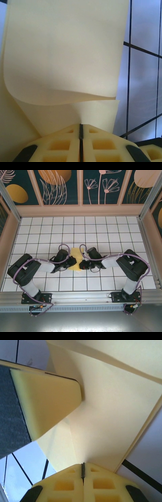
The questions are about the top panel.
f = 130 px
The sheet at pixel x=63, y=50 lies roughly 56 mm from the fingertips.
